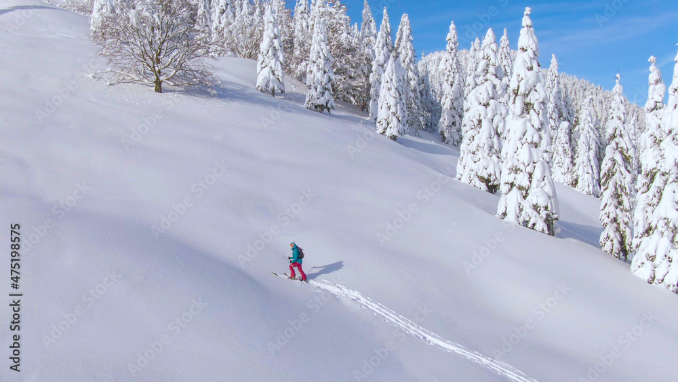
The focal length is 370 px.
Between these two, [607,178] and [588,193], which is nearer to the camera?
[607,178]

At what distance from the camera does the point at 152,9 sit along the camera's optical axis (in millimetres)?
24641

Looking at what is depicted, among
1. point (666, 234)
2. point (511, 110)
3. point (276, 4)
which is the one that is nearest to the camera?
point (666, 234)

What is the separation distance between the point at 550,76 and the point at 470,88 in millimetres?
24422

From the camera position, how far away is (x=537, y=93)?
18281 mm

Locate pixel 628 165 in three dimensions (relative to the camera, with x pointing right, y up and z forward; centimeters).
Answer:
(1718, 149, 2212)

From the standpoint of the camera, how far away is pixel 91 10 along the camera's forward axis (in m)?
44.2

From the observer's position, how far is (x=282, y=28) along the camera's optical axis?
5112cm

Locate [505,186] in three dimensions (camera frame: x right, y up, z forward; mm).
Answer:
(8466, 207, 18984)

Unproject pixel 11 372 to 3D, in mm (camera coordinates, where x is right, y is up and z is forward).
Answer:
(-4711, -2617, 5375)

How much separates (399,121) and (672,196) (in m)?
23.1

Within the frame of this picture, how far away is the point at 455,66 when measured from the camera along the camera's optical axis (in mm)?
49094

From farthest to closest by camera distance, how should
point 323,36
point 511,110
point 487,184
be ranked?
point 323,36
point 487,184
point 511,110

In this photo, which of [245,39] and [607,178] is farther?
[245,39]

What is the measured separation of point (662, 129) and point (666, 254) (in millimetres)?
5449

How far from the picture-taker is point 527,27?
18859 millimetres

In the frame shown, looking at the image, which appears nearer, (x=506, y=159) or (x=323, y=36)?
(x=506, y=159)

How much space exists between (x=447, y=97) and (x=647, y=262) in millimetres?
37535

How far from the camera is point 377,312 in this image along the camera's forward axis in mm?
9766

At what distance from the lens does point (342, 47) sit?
4447cm

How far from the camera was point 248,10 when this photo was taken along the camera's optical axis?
204ft

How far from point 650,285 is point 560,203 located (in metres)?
18.4

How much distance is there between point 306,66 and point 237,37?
40.5ft
